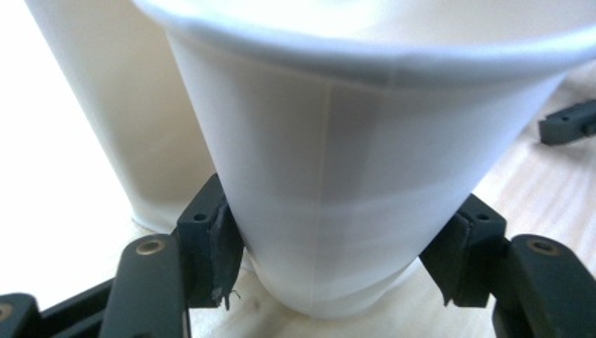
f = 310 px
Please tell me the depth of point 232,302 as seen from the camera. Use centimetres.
11.7
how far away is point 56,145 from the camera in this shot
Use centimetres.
15.5
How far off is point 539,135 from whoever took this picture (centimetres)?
20.0
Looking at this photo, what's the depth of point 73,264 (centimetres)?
11.9
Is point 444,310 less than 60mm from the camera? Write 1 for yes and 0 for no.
0
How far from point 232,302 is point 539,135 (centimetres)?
21.5
